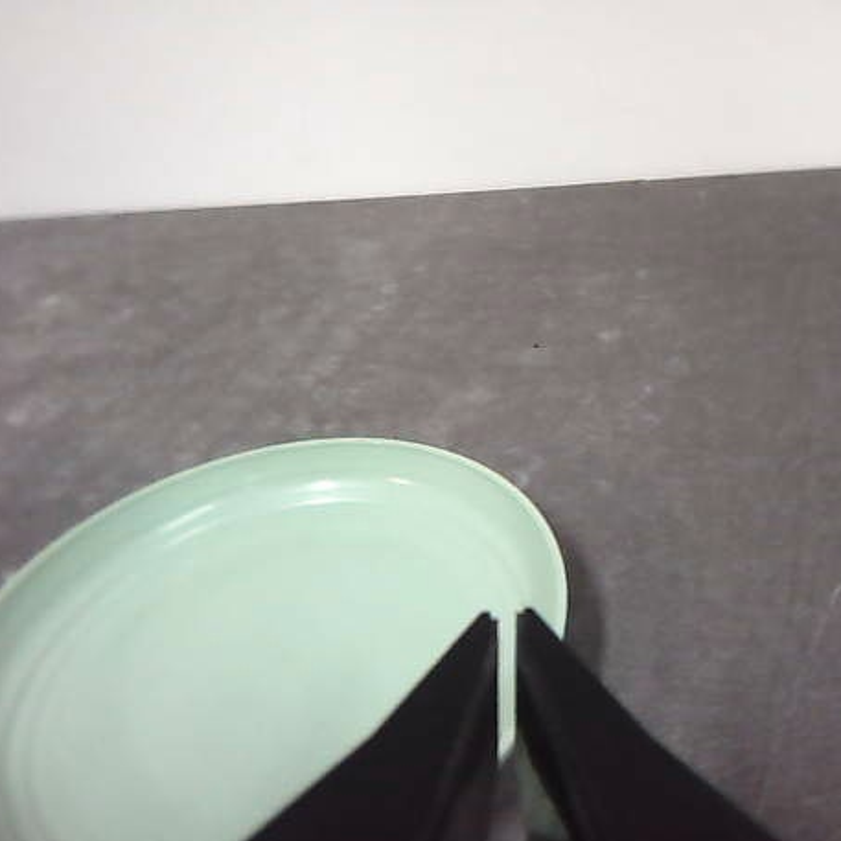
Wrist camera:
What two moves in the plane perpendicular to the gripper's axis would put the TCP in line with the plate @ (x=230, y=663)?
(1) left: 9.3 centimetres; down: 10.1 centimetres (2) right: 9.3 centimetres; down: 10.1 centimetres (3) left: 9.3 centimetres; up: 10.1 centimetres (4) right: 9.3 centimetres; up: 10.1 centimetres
1
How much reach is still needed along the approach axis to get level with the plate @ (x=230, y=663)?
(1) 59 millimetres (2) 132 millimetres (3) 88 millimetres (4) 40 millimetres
2
